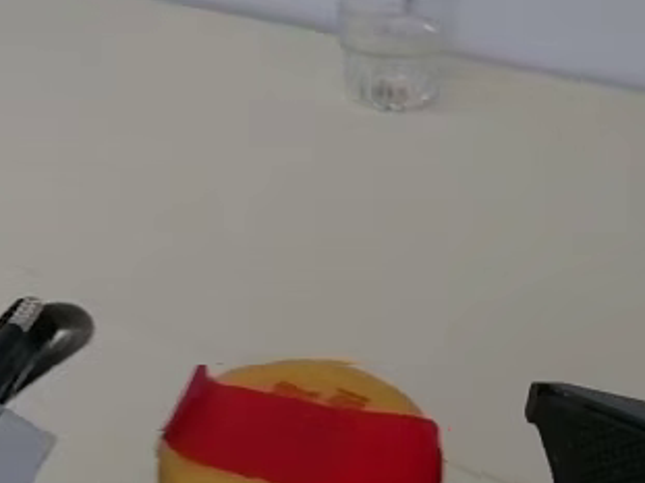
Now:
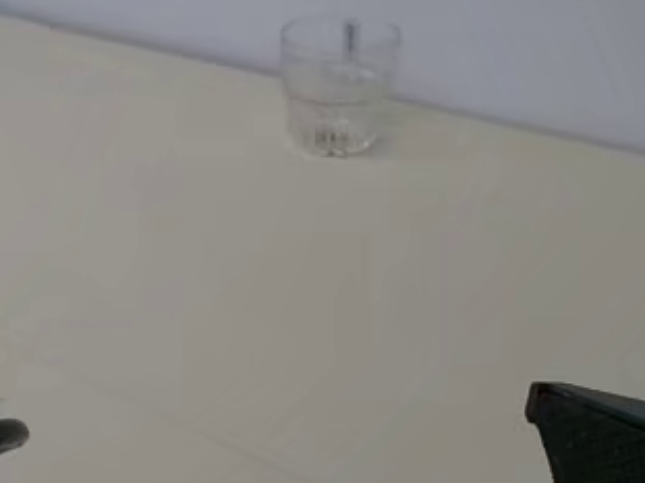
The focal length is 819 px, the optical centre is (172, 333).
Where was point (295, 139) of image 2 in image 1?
[352, 95]
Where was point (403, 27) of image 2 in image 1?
out of view
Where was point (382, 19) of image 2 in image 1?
out of view
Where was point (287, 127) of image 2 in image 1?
[344, 83]
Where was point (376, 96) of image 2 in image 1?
[436, 49]
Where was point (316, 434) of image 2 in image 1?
hidden
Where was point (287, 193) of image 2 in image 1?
[343, 147]
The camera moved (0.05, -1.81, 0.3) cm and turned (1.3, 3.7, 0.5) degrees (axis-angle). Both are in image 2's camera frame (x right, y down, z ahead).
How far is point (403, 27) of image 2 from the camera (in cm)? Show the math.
Match in image 1: out of view, so can't triangulate
Depth ≈ 61.3 cm
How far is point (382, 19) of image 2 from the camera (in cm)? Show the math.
Match in image 1: out of view, so can't triangulate
Depth ≈ 61.6 cm
